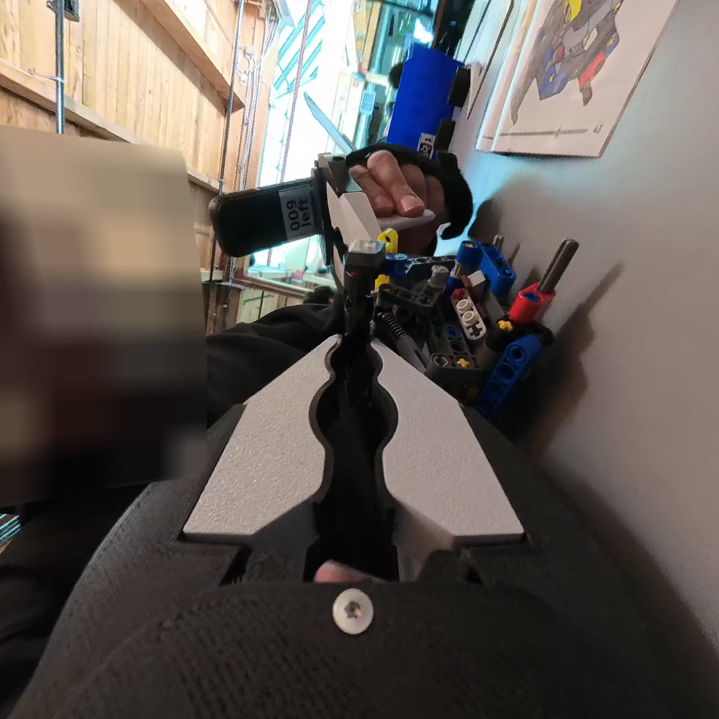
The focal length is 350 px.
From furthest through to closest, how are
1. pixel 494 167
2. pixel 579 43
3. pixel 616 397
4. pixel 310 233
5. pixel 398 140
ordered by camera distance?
pixel 398 140, pixel 310 233, pixel 494 167, pixel 579 43, pixel 616 397

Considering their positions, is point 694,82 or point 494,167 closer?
point 694,82

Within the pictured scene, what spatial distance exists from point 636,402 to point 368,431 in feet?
1.095

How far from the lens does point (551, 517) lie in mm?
66

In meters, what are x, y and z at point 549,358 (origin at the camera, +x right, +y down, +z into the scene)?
(0.065, 0.000, 0.121)

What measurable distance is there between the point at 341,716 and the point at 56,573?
36.7 cm

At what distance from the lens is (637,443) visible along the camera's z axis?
0.253 ft

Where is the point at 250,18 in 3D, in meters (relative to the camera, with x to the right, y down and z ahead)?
(-1.478, -4.577, 4.763)

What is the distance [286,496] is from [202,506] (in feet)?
0.053

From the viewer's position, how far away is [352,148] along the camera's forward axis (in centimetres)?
144.2

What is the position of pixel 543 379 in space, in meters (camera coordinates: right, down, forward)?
(0.063, 0.007, 0.121)

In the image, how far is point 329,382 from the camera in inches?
4.05

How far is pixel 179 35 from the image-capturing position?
142.88 inches

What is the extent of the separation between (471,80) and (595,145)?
0.447 m

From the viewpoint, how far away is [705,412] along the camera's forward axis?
0.213 ft

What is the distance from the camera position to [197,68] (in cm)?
420.5

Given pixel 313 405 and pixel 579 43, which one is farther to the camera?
pixel 579 43

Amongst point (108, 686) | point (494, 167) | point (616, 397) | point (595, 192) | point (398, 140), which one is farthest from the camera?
point (398, 140)

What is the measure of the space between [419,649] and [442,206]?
0.266 m

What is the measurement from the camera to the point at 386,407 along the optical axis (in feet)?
0.323

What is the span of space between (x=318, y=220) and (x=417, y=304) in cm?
19.8

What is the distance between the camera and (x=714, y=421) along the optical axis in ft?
0.207

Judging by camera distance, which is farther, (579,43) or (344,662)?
(579,43)
